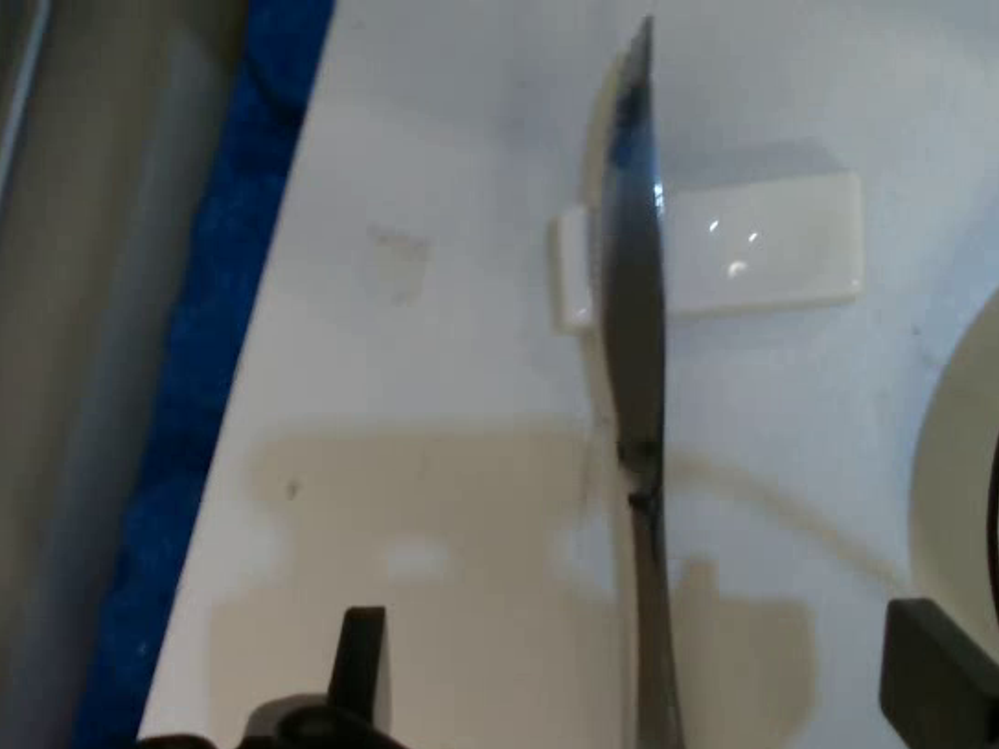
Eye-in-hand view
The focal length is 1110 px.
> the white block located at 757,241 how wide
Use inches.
Around 1.2 in across.
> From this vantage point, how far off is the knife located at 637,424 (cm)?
Close to 28.6 cm.
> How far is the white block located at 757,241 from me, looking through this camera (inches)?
The depth is 10.9 in.
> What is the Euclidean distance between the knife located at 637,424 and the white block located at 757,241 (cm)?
Approximately 5.4 cm.
